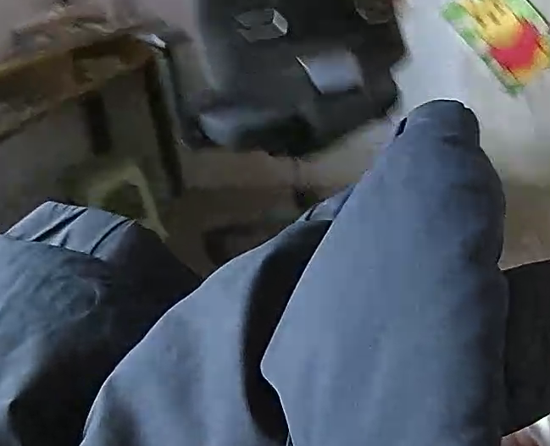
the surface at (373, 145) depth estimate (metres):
1.8
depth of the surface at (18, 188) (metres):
1.6
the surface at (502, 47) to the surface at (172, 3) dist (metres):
1.1
